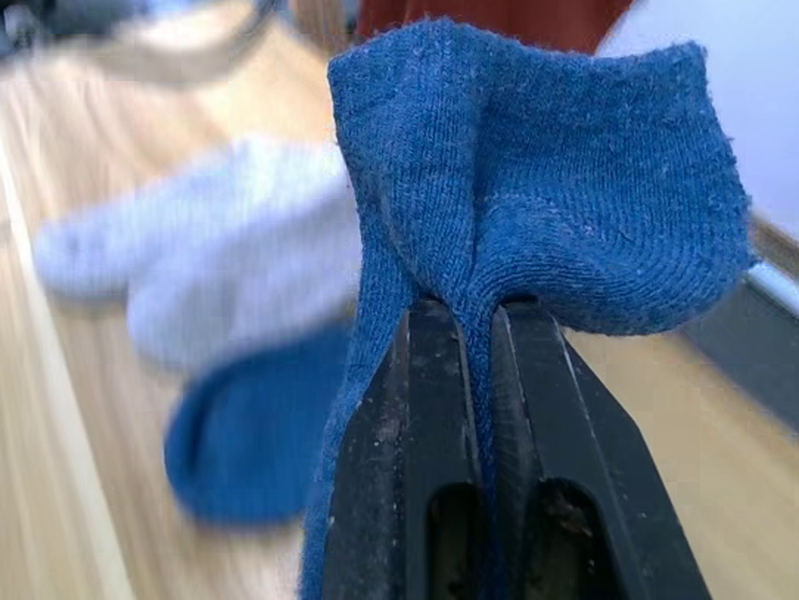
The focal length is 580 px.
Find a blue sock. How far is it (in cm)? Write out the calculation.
Location: (245, 434)
Edge pixels: (221, 524), (270, 351)
Span in pixels = sqrt((270 - 221)^2 + (524 - 351)^2) = 180 px
True span: about 7.6 cm
Depth = focal length * true span / span in pixels = 580 * 7.6 / 180 = 24.5 cm
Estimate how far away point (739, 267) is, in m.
0.103
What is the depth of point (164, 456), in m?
0.244
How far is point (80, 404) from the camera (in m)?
0.281
